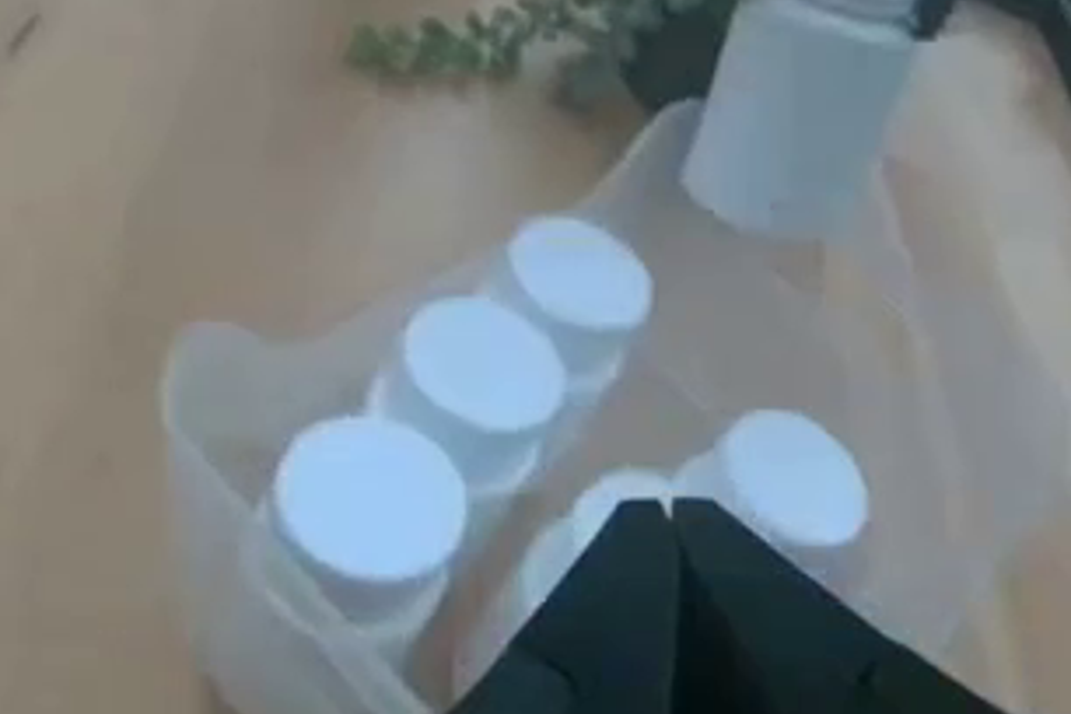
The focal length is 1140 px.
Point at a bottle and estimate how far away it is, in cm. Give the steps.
Position in the image: (813, 61)
Edge pixels: (728, 39), (901, 97)
Span in the image = sqrt((901 - 728)^2 + (97 - 39)^2) = 182 px
Real span: about 4.1 cm
Distance = focal length * real span / span in the image = 1140 * 4.1 / 182 = 25.7 cm
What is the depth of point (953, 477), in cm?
38.7
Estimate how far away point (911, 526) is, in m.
0.36
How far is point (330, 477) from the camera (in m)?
0.21
